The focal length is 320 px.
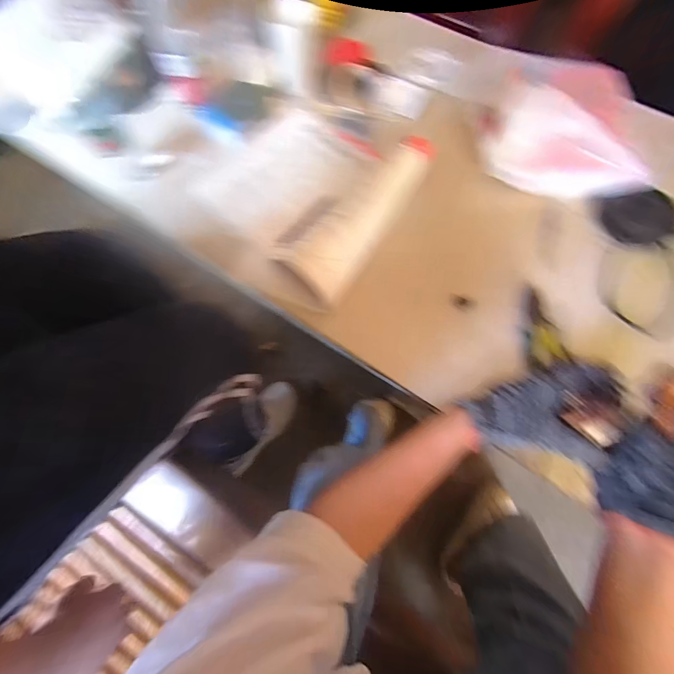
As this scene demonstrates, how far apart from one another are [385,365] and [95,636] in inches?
17.99

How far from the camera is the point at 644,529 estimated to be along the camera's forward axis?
280mm

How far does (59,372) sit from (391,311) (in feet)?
1.414

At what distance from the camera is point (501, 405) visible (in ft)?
1.022

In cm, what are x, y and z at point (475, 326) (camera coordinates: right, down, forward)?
(22.0, -1.6, 49.8)

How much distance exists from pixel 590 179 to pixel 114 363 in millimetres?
784

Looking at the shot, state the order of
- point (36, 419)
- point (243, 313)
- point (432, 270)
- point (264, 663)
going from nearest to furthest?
1. point (264, 663)
2. point (36, 419)
3. point (432, 270)
4. point (243, 313)

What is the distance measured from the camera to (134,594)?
0.523 m

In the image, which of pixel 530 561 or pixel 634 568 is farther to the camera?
pixel 530 561

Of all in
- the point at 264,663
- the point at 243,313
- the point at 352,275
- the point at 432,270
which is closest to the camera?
the point at 264,663

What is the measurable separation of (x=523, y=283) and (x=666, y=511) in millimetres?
344

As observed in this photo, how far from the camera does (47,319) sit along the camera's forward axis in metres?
0.284

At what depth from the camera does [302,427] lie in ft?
2.996

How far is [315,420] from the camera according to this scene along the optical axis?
0.918m

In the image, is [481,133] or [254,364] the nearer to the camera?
[481,133]

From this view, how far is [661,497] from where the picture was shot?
0.271 m

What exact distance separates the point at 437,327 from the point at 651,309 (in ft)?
1.091

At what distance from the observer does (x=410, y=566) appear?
749 mm

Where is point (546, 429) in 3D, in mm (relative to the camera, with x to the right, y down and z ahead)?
(196, 87, 295)

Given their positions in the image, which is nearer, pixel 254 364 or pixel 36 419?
pixel 36 419

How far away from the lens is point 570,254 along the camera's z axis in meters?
0.523

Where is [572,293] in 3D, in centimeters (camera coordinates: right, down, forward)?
(38.0, -7.1, 50.8)

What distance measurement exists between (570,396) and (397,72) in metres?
0.671
